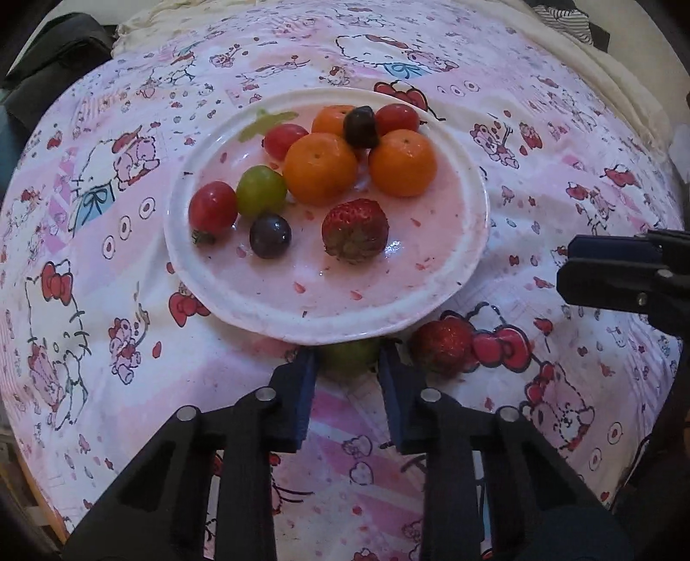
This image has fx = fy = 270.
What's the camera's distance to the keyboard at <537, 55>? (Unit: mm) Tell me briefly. There isn't a keyboard in this view.
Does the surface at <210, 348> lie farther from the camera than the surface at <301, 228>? nope
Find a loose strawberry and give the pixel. <442, 348>
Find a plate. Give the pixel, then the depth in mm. <470, 181>, 149 mm
